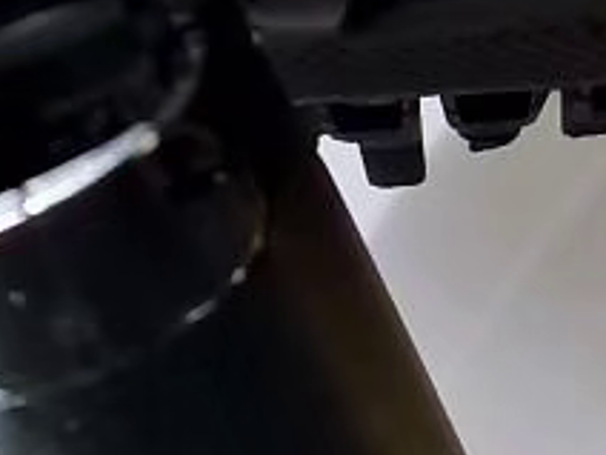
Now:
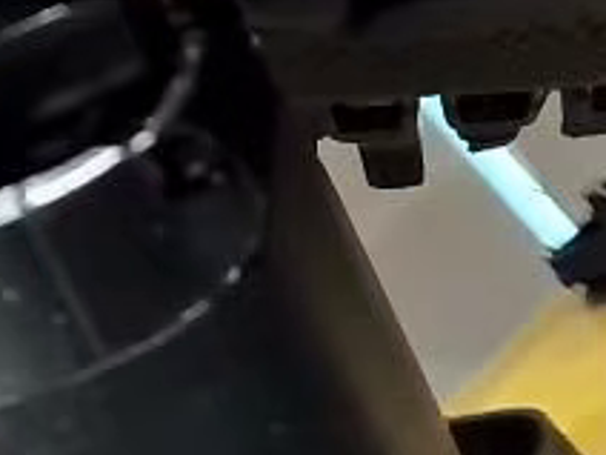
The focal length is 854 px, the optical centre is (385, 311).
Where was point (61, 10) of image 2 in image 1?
on the gripper
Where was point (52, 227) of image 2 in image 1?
on the gripper
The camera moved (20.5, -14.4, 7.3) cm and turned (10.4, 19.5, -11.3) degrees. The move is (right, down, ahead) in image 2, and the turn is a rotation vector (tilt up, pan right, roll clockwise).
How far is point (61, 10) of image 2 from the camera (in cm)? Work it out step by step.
Match in image 1: it moves with the camera, so can't triangulate
Depth ≈ 5.2 cm
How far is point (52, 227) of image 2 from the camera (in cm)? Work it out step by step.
Match in image 1: it moves with the camera, so can't triangulate
Depth ≈ 5.0 cm
